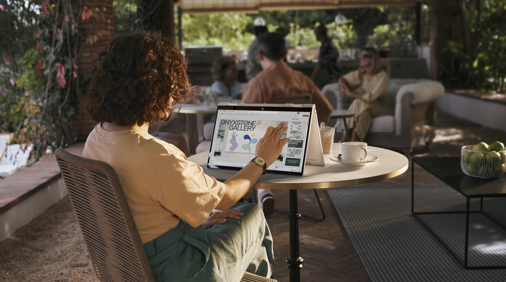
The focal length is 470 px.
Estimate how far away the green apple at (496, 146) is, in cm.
260.4
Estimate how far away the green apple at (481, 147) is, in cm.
262.8
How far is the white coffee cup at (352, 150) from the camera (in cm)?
187.4
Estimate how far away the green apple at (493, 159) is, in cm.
257.2
